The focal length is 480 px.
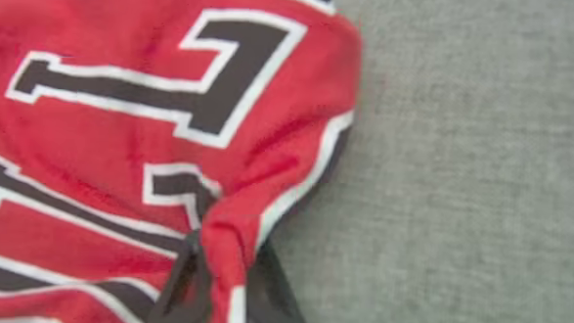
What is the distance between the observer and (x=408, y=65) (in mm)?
123

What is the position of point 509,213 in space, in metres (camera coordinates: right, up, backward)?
(0.042, -0.010, -0.095)

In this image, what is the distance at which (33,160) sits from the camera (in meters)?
0.097

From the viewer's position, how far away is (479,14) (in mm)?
130

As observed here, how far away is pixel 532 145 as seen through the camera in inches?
4.07

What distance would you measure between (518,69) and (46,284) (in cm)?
11.1

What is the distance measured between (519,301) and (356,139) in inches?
1.84

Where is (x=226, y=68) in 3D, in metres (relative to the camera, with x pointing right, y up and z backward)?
(-0.012, 0.018, -0.092)

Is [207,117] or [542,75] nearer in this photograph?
[207,117]

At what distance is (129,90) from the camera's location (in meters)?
0.097

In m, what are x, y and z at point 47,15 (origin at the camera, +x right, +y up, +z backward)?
(-0.055, 0.034, -0.107)

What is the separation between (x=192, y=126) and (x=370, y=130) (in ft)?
0.138

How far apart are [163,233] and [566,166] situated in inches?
3.17

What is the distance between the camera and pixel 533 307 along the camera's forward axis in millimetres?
84

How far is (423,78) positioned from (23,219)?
9.4 cm

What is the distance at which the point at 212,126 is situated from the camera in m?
0.090

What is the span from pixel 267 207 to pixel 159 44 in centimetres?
4.1

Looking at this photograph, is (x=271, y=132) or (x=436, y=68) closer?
(x=271, y=132)

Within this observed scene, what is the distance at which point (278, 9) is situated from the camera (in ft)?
0.312

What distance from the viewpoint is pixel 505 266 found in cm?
8.9

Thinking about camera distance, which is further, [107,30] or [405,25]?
[405,25]
